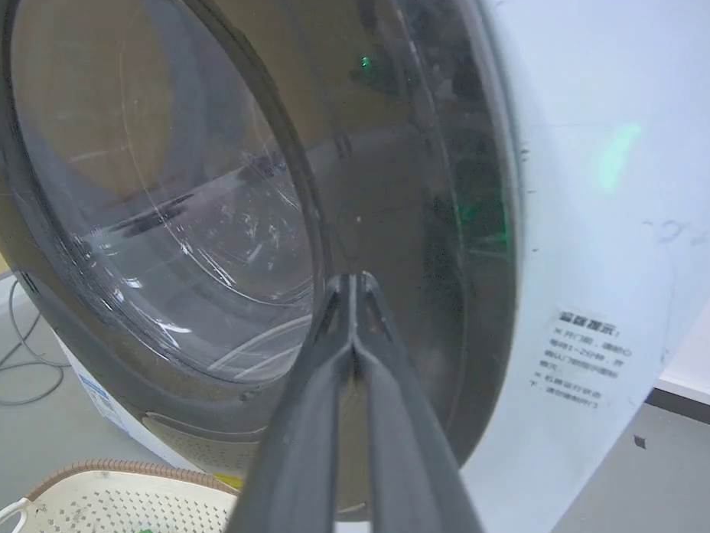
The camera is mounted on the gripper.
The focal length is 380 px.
1. how far past pixel column 34, row 68 is pixel column 114, row 420, depth-wise
A) 32.7 centimeters
B) 17.2 centimeters
A
2. Need the farther of pixel column 559, row 13 and pixel column 577, row 275 from the camera.
A) pixel column 577, row 275
B) pixel column 559, row 13
A
3. Could you estimate how far pixel column 31, row 92 is from the camera?
A) 27.6 centimeters
B) 14.4 centimeters
A
4. how far away is pixel column 625, row 300 from pixel column 559, row 13
A) 6.0 centimeters
B) 10.8 centimeters
B
